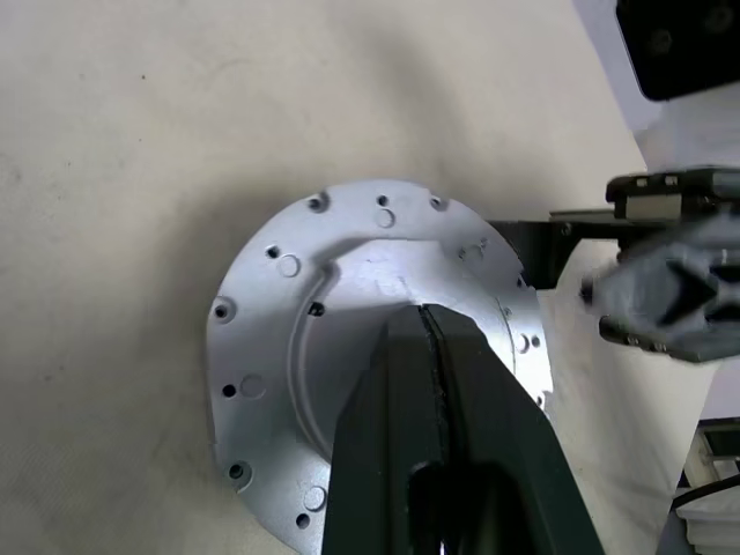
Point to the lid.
288,289

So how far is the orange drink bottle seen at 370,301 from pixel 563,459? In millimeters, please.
Not in frame

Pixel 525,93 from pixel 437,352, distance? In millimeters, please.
304

